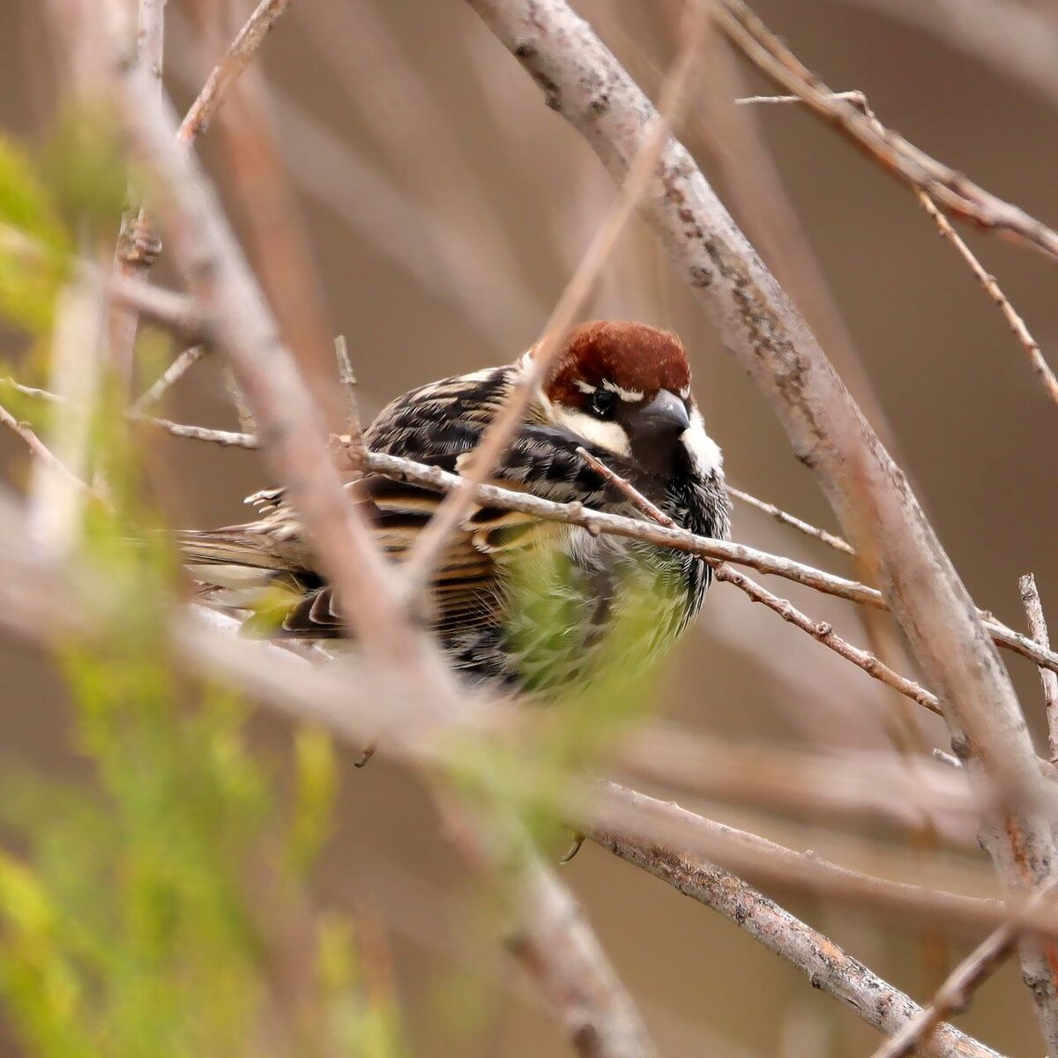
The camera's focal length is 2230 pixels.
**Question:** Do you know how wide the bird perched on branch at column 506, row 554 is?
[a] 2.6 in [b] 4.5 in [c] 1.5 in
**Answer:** a

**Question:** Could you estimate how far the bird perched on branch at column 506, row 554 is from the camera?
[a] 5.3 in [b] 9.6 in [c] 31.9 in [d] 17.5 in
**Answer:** d

